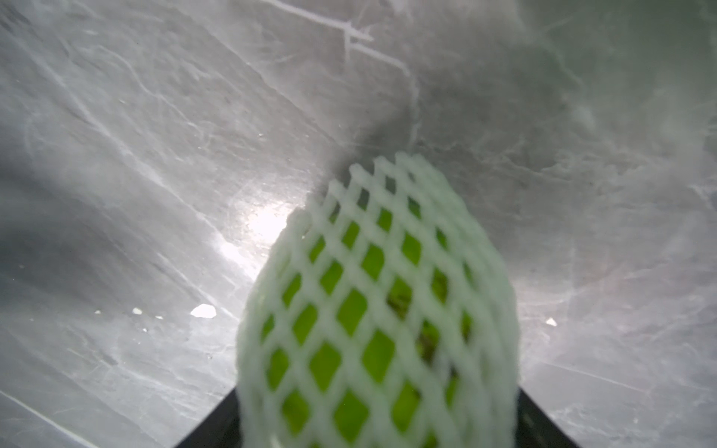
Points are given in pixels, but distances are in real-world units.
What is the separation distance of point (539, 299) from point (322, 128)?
5.02 inches

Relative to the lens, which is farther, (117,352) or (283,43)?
(117,352)

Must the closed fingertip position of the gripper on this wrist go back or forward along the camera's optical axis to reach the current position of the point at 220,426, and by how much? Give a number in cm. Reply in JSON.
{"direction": "back", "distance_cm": 2.7}

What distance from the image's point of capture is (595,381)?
0.479 ft

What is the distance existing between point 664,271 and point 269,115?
0.615 feet

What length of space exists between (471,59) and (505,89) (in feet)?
0.05

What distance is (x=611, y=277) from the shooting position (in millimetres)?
119

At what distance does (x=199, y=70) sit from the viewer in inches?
3.57

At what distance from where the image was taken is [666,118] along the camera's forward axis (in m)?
0.09

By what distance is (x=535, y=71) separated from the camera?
3.47 inches

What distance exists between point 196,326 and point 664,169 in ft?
0.75

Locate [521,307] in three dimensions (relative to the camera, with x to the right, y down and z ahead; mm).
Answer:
(76, 42, 127)

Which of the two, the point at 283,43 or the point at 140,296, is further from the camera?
the point at 140,296

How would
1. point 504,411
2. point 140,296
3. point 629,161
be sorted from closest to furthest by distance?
1. point 504,411
2. point 629,161
3. point 140,296

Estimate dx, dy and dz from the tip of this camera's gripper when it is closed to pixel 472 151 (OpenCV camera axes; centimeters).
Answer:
(4.0, -7.5, 0.4)

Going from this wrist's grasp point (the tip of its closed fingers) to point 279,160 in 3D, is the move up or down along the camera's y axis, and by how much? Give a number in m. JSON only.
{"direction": "up", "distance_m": 0.073}

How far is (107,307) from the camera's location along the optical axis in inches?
5.30

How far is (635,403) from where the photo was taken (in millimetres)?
152

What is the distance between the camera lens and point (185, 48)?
0.09 meters

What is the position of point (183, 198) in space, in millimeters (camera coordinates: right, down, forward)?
(-82, -8, 110)

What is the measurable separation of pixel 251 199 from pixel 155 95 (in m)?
0.05

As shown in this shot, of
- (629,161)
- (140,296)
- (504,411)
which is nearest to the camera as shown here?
(504,411)

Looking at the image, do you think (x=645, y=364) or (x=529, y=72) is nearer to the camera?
(x=529, y=72)

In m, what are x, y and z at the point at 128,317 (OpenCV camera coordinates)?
(-0.132, 0.051, 0.137)

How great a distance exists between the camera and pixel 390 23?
0.275ft

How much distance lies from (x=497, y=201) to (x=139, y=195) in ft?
0.51

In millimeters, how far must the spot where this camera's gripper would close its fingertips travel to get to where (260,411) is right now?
44
